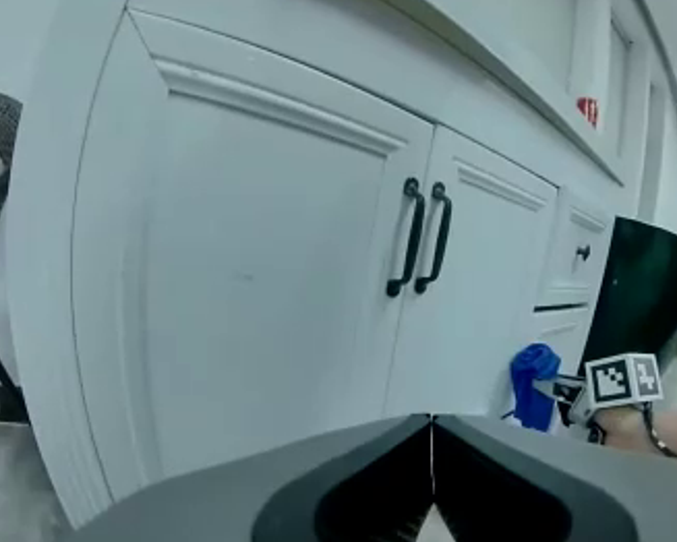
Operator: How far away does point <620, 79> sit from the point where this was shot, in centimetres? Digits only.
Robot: 146.7
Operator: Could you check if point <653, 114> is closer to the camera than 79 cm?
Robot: No
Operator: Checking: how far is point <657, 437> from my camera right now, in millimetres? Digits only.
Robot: 233
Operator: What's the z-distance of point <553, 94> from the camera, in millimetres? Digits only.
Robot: 344
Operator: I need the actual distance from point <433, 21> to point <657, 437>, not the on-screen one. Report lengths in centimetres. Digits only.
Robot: 56.3
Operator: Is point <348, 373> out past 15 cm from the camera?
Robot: Yes
